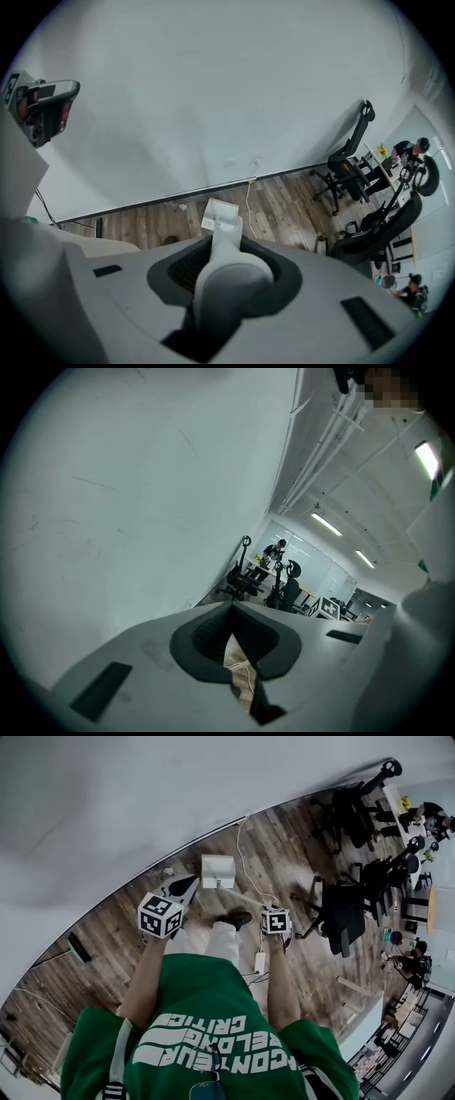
<question>camera to the wall at (214, 92) longer than camera to point (309, 220)? (Y/N)</question>
<answer>N</answer>
<question>Distance of the wood floor at (284, 206) from the lens?</question>
<answer>Maybe 102.6 centimetres.</answer>
<question>Next, the distance between the wood floor at (284, 206) and the wall at (214, 92).</question>
<answer>Approximately 111.0 centimetres.</answer>
<question>Depth to point (320, 158), please.</question>
<answer>The camera is 119.1 centimetres from point (320, 158).</answer>
<question>quick check: point (278, 220) or point (174, 184) closer to cam?</question>
<answer>Should be point (174, 184).</answer>
<question>Determine whether point (140, 235) or point (321, 159) is closer to the camera.</question>
<answer>Going with point (140, 235).</answer>
<question>I'd like the distance from the camera to point (255, 206).</question>
<answer>Its depth is about 99.3 centimetres.</answer>
